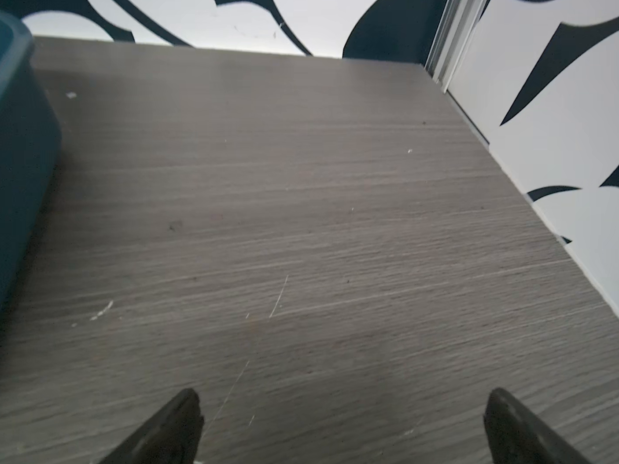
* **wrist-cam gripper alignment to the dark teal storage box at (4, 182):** Left 168 millimeters, then up 45 millimeters.
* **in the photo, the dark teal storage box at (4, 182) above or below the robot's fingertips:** Above.
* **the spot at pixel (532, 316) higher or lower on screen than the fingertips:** Higher.
